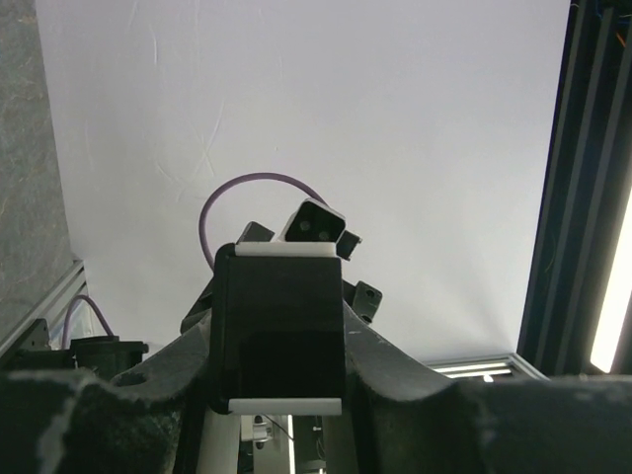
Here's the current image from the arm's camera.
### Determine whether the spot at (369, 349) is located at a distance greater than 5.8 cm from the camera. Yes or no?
Yes.

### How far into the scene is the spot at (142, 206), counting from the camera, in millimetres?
753 mm.

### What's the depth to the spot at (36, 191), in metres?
0.58 m.

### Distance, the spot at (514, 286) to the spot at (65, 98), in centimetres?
97 cm.

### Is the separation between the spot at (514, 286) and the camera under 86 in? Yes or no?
Yes.

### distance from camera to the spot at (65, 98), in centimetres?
67 cm.

